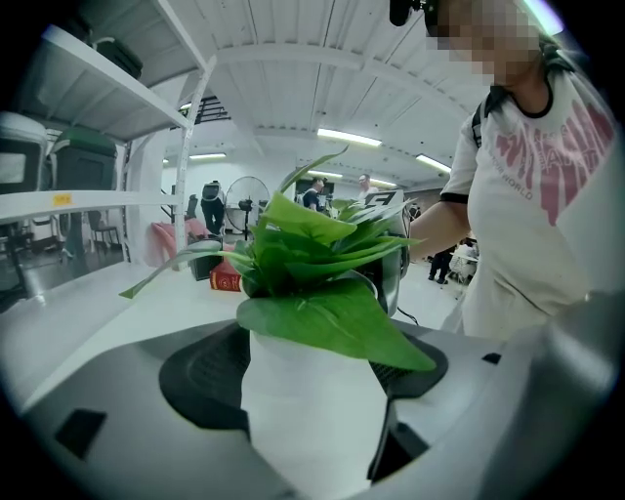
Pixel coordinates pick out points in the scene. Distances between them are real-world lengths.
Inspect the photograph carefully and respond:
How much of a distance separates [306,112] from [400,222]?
329.2 cm

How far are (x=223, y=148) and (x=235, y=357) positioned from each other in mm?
5406

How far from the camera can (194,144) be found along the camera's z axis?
3.129 meters

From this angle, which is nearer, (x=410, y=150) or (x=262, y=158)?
(x=410, y=150)

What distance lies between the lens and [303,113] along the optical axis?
2277 millimetres

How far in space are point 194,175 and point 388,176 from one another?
6.621 m

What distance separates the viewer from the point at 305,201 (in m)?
2.322

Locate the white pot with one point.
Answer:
(313, 410)

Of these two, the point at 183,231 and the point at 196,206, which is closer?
the point at 183,231

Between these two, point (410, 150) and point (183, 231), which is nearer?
point (183, 231)

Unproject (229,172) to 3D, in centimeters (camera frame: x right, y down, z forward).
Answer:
(-247.2, -229.6, 388.3)

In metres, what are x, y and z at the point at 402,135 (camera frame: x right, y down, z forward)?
(2.010, -2.484, 2.483)

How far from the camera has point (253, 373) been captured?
15.0cm

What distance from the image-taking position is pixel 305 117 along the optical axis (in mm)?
2407

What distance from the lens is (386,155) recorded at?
11.702 feet

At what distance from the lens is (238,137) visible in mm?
3195

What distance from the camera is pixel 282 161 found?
419.2 cm

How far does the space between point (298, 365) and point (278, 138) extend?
429.0cm
